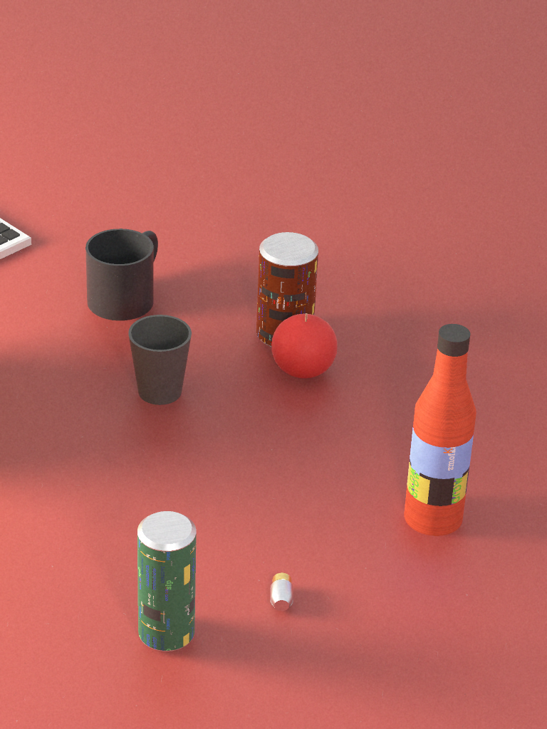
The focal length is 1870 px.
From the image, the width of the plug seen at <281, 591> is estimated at 0.02 m.
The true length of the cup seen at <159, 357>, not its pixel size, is 0.10 m.
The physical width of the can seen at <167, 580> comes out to 0.05 m.
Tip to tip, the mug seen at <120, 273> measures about 0.11 m.
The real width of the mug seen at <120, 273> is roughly 0.08 m.
